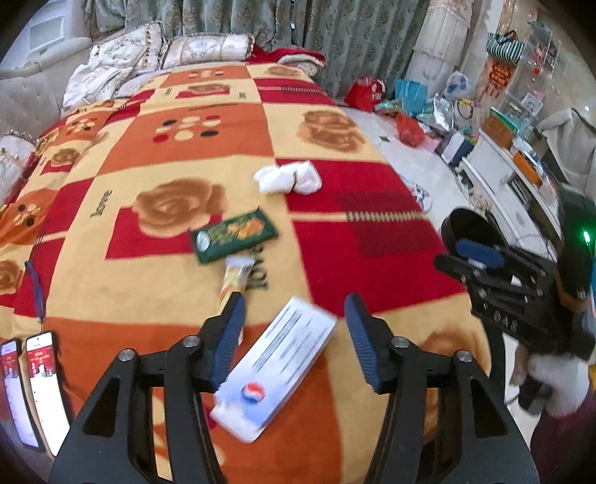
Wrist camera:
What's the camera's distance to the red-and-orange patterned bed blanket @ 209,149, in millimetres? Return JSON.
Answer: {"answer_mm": 347}
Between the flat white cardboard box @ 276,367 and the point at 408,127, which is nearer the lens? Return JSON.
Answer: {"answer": "flat white cardboard box @ 276,367"}
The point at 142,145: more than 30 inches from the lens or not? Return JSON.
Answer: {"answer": false}
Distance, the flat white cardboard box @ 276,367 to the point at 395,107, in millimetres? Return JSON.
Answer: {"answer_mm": 2238}
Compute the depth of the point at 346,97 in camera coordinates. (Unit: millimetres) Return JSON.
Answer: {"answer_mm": 1884}
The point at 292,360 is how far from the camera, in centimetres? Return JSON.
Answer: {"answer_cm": 16.1}
